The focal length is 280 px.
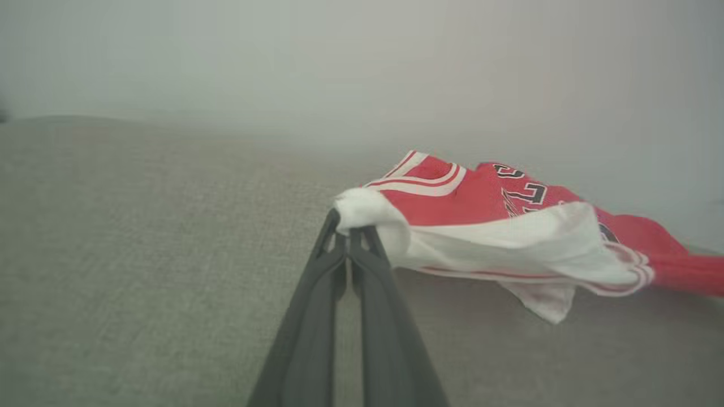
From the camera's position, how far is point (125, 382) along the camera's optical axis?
129 mm

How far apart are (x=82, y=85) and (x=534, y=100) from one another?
72.1cm

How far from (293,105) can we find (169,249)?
0.304 m

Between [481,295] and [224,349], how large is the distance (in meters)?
0.185

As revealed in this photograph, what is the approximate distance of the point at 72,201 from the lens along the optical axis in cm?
19.7

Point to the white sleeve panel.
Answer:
(508, 242)

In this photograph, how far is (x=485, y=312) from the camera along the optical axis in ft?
0.689

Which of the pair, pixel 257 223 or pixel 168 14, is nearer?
pixel 257 223

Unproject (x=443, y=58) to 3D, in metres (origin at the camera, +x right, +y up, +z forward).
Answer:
(0.111, 0.181, 0.370)

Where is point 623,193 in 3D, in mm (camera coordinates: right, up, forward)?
(477, 1, 486)

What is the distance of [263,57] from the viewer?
390mm

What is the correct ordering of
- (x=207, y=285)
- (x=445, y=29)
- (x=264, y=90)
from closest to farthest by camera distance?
(x=207, y=285), (x=445, y=29), (x=264, y=90)

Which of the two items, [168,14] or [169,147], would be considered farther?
[168,14]

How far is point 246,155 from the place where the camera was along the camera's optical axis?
0.292 metres

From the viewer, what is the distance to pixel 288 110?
43.8cm

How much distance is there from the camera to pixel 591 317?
0.760 feet

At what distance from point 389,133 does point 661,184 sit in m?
0.496

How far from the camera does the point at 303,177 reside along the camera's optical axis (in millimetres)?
285
